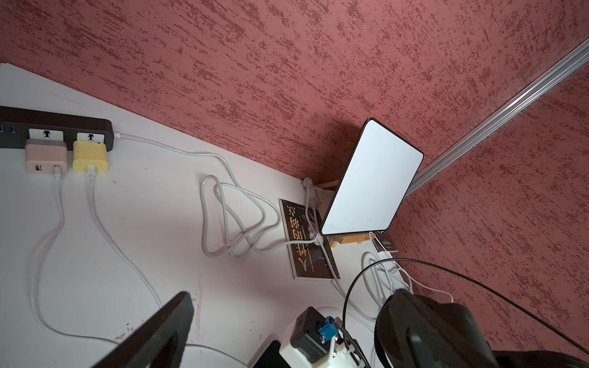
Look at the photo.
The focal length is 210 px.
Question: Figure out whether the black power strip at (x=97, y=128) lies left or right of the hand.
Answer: That's left.

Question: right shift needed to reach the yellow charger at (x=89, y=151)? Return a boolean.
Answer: False

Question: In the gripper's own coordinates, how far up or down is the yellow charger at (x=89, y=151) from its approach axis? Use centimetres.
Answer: Move the gripper 2.4 centimetres down.

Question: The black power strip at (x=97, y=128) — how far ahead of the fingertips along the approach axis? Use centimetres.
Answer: Something like 29.5 centimetres.

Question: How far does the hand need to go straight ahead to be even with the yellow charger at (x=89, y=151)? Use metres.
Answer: Roughly 0.268 metres ahead of the tips.

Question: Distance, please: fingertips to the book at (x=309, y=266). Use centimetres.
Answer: 42.7 centimetres.

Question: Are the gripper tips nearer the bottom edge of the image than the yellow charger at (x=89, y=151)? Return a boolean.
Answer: True.

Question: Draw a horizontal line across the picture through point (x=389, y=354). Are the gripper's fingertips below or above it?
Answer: The gripper's fingertips appear above point (x=389, y=354) in the picture.

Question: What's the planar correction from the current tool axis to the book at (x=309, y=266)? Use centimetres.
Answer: Move the gripper 4.2 centimetres right and 30.4 centimetres down.

